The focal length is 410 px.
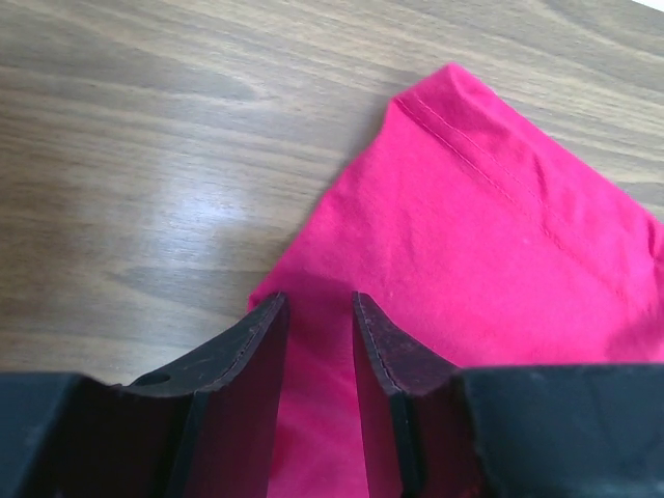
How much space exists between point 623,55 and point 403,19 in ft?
0.296

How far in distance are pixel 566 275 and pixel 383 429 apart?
13.8 centimetres

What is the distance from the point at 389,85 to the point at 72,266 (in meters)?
0.129

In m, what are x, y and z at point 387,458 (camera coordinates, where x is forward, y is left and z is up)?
(0.062, -0.008, -0.031)

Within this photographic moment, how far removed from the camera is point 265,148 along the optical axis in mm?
143

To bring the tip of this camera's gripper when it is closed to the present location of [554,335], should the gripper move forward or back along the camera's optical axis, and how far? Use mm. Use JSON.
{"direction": "forward", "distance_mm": 20}

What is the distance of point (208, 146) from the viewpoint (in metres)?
0.140

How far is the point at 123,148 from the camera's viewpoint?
13.7 cm

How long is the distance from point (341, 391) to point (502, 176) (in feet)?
0.340

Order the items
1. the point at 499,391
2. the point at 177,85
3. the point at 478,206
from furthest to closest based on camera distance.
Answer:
1. the point at 478,206
2. the point at 177,85
3. the point at 499,391

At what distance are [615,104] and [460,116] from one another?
6.8 cm

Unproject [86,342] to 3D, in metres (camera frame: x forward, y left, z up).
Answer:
(0.144, 0.089, -0.032)

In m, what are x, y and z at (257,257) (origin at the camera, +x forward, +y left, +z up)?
(0.148, 0.028, -0.001)

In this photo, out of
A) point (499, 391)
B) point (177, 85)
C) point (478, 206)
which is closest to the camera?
point (499, 391)

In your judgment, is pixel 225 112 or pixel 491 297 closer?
pixel 225 112

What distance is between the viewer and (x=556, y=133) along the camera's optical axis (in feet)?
0.522

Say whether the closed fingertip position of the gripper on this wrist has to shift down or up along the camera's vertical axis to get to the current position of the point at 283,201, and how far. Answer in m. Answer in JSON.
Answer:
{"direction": "up", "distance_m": 0.035}

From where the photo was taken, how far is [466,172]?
15.4cm

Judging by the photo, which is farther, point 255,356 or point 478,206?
point 478,206

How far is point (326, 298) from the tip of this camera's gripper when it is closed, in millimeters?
3

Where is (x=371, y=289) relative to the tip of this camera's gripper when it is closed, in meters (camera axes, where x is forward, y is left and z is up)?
(0.004, -0.020, 0.003)

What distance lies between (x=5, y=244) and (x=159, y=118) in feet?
0.220

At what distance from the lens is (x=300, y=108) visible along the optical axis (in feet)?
0.468

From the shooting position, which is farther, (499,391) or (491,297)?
(491,297)

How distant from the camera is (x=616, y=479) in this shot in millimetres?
29

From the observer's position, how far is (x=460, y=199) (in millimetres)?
155

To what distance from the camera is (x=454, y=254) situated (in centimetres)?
15.8
